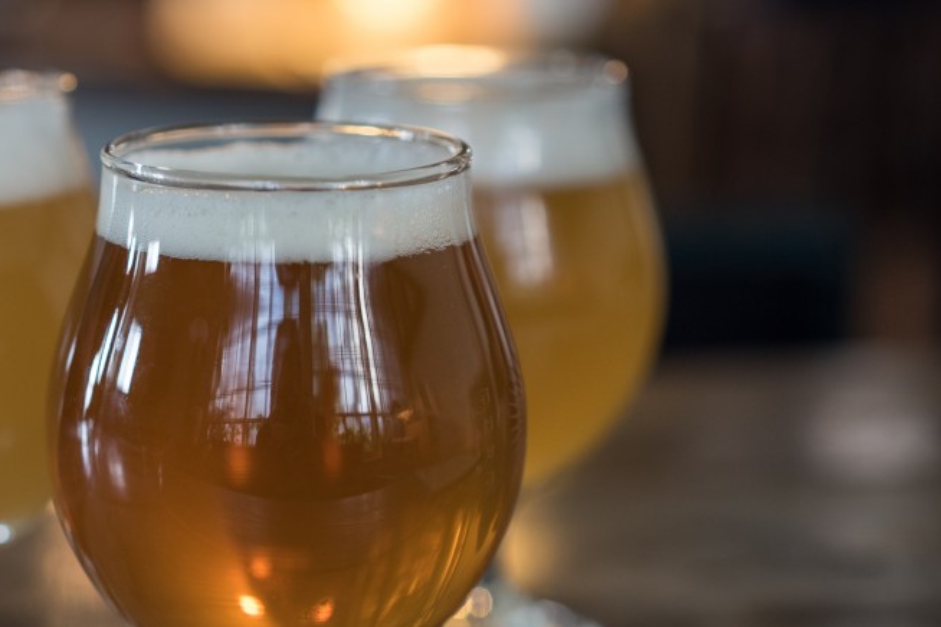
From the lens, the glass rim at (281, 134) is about 55.9 cm away.
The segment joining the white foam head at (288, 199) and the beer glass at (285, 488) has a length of 5.4 cm.
